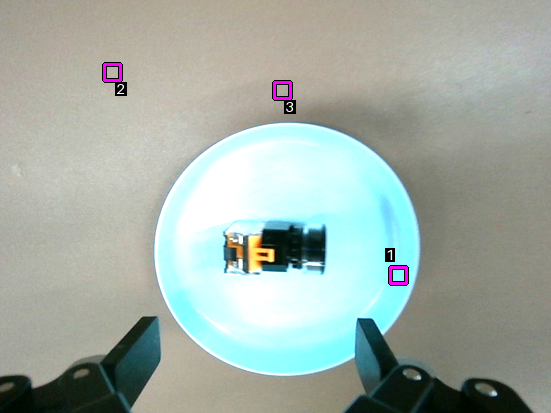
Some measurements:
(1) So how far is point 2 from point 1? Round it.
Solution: approximately 25 centimeters
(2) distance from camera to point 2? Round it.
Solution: approximately 23 centimeters
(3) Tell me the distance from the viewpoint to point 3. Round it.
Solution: approximately 23 centimeters
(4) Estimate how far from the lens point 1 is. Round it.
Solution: approximately 25 centimeters
